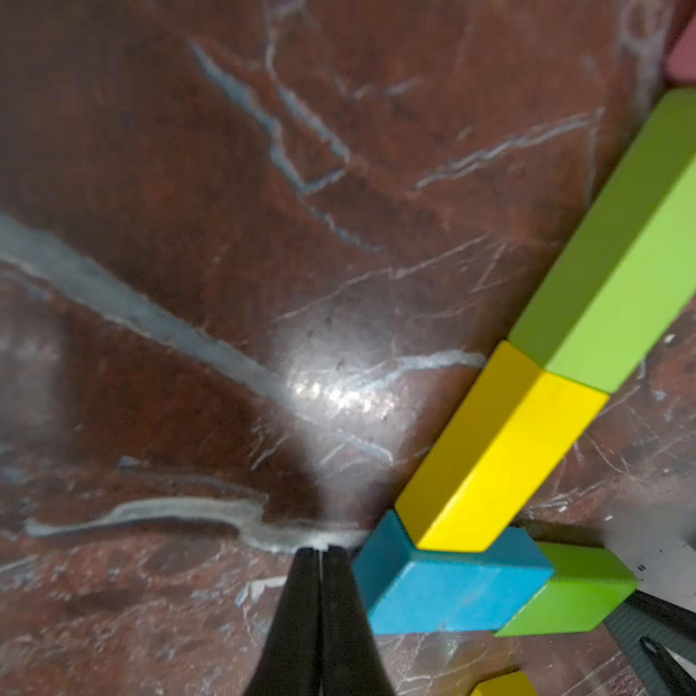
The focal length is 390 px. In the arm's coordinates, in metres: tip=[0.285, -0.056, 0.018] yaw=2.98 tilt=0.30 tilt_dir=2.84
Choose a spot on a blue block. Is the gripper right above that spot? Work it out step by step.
Blue block: pixel (426, 590)
Where the gripper would land: (313, 537)
Error right in the image ≈ 0.025 m
Error up in the image ≈ -0.011 m
Image right, in the arm's axes = (cos(yaw), sin(yaw)) = (cos(2.98), sin(2.98)) = (-0.987, 0.161)
Image up, in the arm's axes = (-sin(yaw), cos(yaw)) = (-0.161, -0.987)
Move = error right * image right + error up * image up = 0.025 * (-0.987, 0.161) + (-0.011) * (-0.161, -0.987) = (-0.023, 0.015) m
Target = tip + move = (0.285, -0.056) + (-0.023, 0.015) = (0.262, -0.041) m
Distance to move = sqrt((-0.023)^2 + 0.015^2) = 0.027 m
Lined up (within 0.02 m)? 0.027 >= 0.02, so no
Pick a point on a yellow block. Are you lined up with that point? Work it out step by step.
Yellow block: pixel (515, 426)
Where the gripper would land: (313, 537)
Error right in the image ≈ 0.041 m
Error up in the image ≈ 0.036 m
Image right, in the arm's axes = (cos(yaw), sin(yaw)) = (cos(2.98), sin(2.98)) = (-0.987, 0.161)
Image up, in the arm's axes = (-sin(yaw), cos(yaw)) = (-0.161, -0.987)
Move = error right * image right + error up * image up = 0.041 * (-0.987, 0.161) + 0.036 * (-0.161, -0.987) = (-0.046, -0.029) m
Target = tip + move = (0.285, -0.056) + (-0.046, -0.029) = (0.239, -0.085) m
Distance to move = sqrt((-0.046)^2 + (-0.029)^2) = 0.054 m
Lined up (within 0.02 m)? 0.054 >= 0.02, so no
